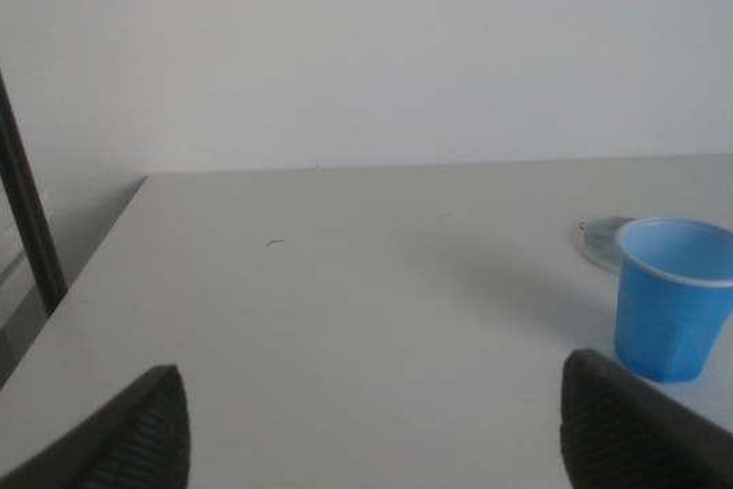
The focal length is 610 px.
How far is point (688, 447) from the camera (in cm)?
8.0
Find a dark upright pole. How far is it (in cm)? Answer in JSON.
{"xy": [7, 151], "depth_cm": 40.0}
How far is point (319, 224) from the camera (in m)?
0.534
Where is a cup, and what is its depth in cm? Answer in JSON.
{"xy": [679, 299], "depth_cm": 31.5}
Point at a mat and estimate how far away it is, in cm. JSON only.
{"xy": [600, 242], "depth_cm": 48.9}
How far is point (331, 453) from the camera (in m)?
0.311
